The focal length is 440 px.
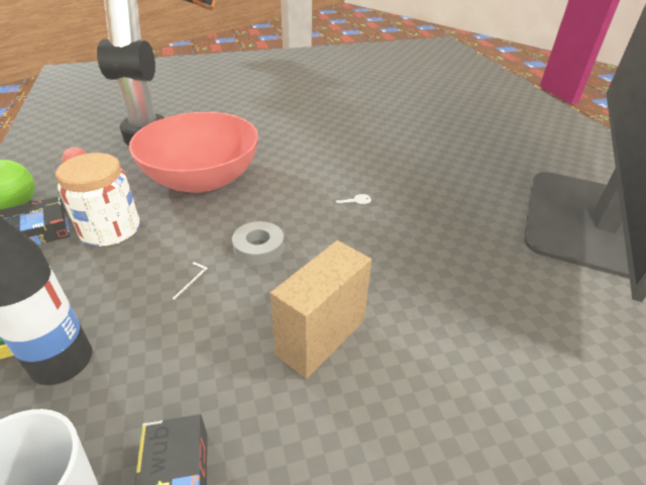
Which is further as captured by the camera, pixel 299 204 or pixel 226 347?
pixel 299 204

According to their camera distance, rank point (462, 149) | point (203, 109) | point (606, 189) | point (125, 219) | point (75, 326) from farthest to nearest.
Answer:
point (203, 109)
point (462, 149)
point (606, 189)
point (125, 219)
point (75, 326)

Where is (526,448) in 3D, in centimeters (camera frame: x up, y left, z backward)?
(-18.5, -18.3, -39.8)

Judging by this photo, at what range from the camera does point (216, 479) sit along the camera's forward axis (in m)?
0.37

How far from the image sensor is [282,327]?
0.42 m

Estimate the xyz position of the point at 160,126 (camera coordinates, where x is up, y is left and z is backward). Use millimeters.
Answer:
(192, 269, -736)

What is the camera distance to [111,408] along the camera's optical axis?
1.375ft

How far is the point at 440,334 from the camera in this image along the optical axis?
49.3cm

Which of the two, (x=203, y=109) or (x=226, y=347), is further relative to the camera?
(x=203, y=109)

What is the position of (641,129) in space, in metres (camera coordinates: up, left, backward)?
(0.133, -0.376, -0.523)

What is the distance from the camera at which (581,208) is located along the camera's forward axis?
2.183ft

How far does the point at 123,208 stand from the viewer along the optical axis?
1.894ft

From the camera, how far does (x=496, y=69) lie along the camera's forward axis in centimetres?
115.4

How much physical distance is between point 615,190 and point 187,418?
591 millimetres

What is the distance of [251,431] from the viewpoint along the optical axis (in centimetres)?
40.5

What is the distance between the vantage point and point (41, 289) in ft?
1.24

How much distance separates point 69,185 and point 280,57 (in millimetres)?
815

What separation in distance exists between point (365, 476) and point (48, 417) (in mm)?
249

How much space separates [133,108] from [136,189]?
6.45 inches

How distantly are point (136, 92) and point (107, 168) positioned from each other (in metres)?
0.26

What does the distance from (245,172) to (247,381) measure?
400 millimetres

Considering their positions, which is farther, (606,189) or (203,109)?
(203,109)

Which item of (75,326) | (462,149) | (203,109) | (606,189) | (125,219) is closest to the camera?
(75,326)
